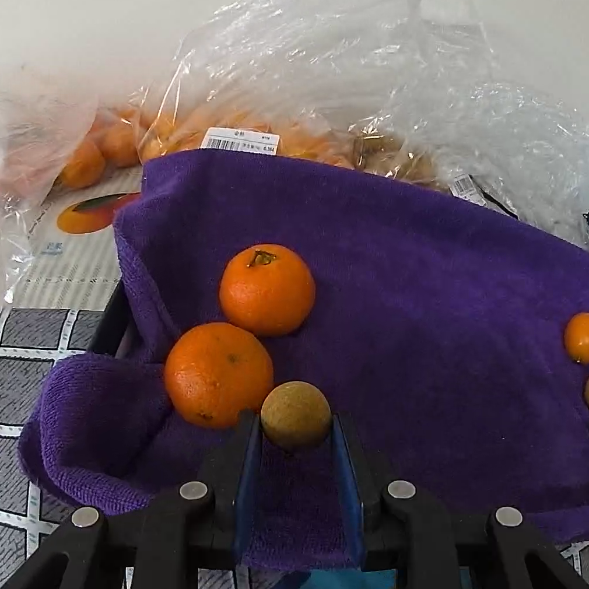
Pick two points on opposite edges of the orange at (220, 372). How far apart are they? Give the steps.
Physical size ≈ 3.9 cm
Opposite edges: (171, 400), (264, 348)
Apparent size = √((264 - 171)² + (400 - 348)²) = 107 px
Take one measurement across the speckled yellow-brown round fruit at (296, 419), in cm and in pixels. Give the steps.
Physical size ≈ 2.2 cm
Opposite edges: (289, 381), (301, 447)
Apparent size = √((301 - 289)² + (447 - 381)²) = 67 px
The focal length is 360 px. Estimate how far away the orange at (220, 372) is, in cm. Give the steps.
Distance from the camera = focal length × physical size / apparent size = 360 × 3.9 / 107 = 13.1 cm
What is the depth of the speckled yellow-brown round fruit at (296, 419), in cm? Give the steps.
Distance from the camera = focal length × physical size / apparent size = 360 × 2.2 / 67 = 11.8 cm
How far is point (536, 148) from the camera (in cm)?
25.5
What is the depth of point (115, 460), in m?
0.111
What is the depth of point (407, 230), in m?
0.223
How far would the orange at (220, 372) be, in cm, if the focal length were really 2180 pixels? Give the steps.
Distance from the camera = focal length × physical size / apparent size = 2180 × 3.9 / 107 = 79.5 cm
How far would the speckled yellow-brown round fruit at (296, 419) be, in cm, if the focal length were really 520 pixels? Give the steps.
Distance from the camera = focal length × physical size / apparent size = 520 × 2.2 / 67 = 17.1 cm
